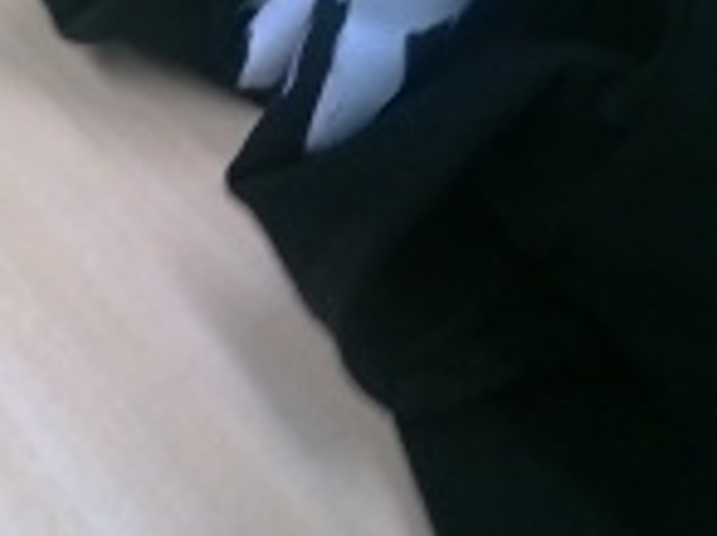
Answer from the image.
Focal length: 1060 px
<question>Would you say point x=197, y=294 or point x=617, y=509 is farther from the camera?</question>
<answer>point x=197, y=294</answer>
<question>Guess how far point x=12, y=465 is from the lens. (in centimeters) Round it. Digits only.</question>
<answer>18</answer>
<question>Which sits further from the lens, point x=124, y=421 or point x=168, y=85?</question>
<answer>point x=168, y=85</answer>
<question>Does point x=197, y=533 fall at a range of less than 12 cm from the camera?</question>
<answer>No</answer>
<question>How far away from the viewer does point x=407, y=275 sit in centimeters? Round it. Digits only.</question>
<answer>17</answer>
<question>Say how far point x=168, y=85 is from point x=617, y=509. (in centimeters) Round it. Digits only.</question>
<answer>12</answer>
